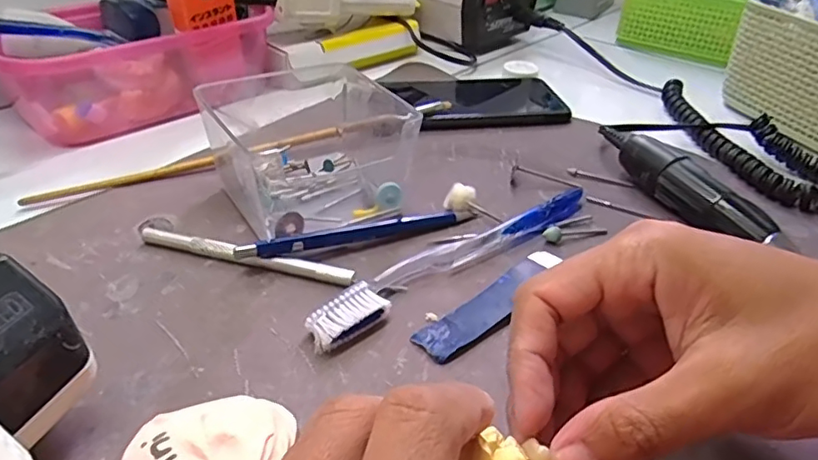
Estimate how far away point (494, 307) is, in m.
0.268
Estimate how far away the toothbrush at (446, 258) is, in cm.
29.7
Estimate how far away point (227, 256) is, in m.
0.285
